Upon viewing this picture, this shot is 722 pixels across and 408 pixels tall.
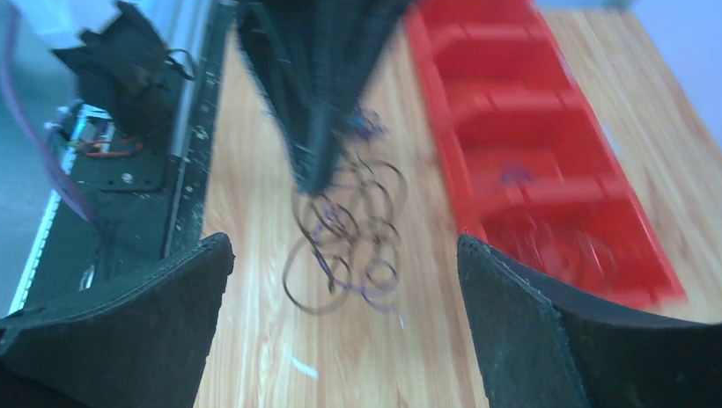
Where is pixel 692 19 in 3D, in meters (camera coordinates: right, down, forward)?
(0.509, -0.283, 0.579)

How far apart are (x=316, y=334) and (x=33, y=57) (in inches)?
20.99

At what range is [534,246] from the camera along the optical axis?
43.9 centimetres

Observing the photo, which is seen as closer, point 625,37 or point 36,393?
point 36,393

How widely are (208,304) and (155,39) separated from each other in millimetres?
367

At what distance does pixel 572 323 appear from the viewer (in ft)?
0.224

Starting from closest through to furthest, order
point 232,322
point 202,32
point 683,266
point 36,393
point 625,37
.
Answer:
point 36,393 → point 232,322 → point 683,266 → point 202,32 → point 625,37

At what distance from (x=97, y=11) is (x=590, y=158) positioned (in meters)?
0.531

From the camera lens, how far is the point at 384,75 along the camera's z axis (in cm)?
55.3

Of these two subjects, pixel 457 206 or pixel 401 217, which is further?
pixel 401 217

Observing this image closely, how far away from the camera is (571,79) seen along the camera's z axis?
0.465 m

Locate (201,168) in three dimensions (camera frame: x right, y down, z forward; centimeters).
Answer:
(-19.6, -4.4, 45.9)

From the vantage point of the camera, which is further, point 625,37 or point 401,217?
point 625,37

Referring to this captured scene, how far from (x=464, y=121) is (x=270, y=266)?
279 mm

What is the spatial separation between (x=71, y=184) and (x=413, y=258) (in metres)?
0.391

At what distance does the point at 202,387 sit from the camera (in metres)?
0.346

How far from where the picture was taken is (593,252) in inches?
17.37

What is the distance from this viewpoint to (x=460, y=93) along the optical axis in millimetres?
543

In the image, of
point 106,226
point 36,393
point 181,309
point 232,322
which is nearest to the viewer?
point 36,393

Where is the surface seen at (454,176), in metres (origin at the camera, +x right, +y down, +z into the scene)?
(0.108, -0.032, 0.436)

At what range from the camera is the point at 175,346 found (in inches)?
4.10

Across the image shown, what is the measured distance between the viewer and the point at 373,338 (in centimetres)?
38.0

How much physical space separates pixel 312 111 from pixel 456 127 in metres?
0.337
